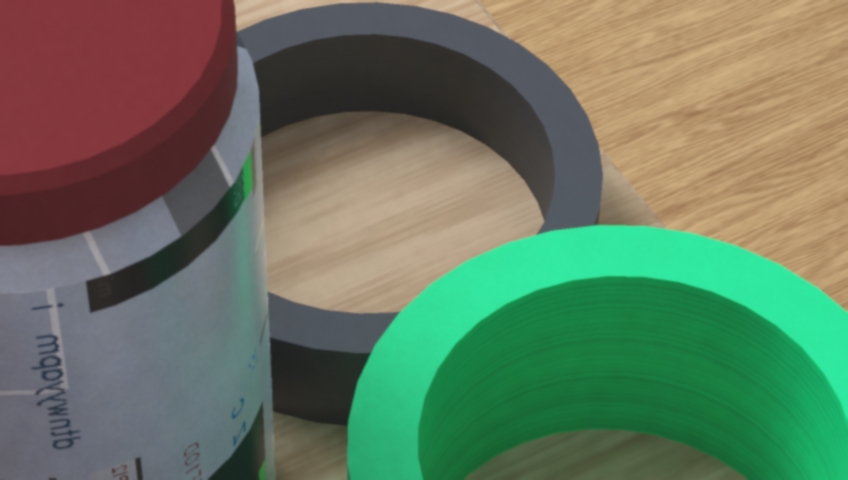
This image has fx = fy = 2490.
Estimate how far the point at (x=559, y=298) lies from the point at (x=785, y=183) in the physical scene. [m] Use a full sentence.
distance from the point at (x=785, y=183) to the point at (x=559, y=298) is roughly 1.32 m

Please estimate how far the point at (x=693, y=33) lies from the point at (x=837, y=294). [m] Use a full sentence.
The point at (x=693, y=33) and the point at (x=837, y=294) are 0.26 m apart.

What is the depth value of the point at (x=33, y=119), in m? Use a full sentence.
The camera is separated from the point at (x=33, y=119) by 0.35 m.

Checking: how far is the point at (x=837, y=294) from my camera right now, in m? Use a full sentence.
The image puts the point at (x=837, y=294) at a depth of 1.69 m.

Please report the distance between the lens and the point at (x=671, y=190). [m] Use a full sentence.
The depth at the point at (x=671, y=190) is 1.75 m.

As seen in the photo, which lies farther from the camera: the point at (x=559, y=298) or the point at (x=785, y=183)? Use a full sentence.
Of the point at (x=559, y=298) and the point at (x=785, y=183), the one sitting further away is the point at (x=785, y=183).

